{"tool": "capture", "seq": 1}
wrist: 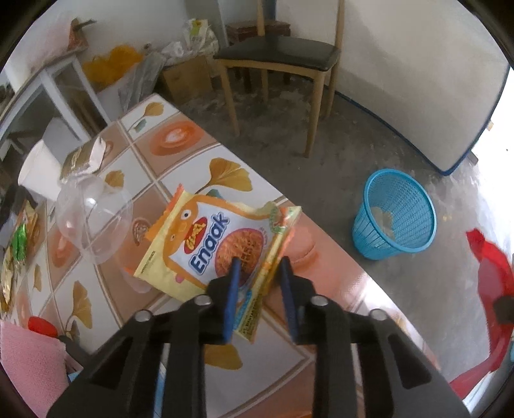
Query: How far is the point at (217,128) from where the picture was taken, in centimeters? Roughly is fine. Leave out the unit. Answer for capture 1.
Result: 83
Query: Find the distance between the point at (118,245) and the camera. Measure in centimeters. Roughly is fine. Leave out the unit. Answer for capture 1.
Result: 14
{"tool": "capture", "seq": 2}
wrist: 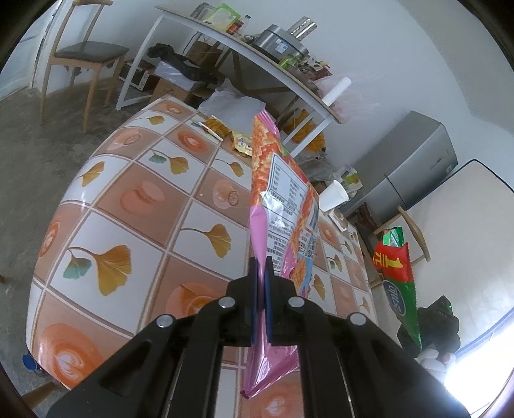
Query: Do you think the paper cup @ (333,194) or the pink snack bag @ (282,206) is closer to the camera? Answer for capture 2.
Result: pink snack bag
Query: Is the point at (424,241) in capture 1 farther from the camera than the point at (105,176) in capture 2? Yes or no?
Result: Yes.
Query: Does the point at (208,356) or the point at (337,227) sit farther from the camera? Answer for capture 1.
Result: point at (337,227)
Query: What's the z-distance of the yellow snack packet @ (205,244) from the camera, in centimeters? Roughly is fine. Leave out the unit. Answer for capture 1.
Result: 12
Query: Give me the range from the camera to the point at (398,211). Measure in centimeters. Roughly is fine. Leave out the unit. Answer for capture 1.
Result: 53
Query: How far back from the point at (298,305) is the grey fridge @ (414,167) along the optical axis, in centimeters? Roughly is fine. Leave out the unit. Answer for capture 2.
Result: 139
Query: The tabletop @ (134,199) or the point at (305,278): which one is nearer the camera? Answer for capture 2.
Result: point at (305,278)
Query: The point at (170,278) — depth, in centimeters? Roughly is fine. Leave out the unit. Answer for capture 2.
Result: 18
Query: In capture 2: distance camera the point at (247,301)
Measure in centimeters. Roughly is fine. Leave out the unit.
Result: 8
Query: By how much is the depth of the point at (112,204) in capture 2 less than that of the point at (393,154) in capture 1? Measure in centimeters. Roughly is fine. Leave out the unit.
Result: 50
